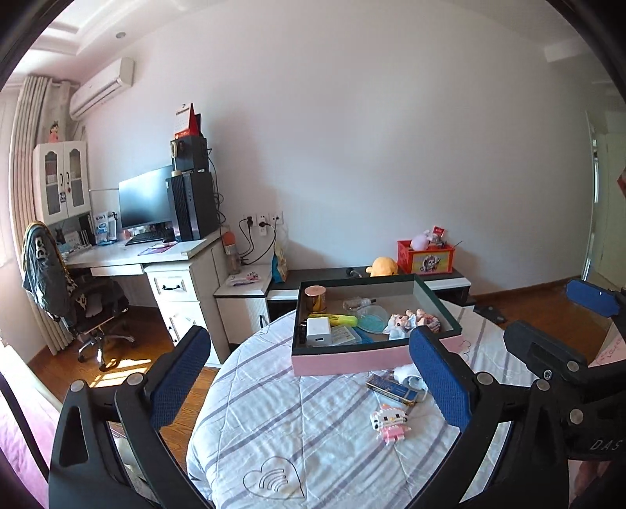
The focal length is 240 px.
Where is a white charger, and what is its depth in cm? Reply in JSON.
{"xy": [318, 327], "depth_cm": 38.0}
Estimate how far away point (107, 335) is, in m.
1.30
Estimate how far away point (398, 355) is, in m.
0.33
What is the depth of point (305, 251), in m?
1.54
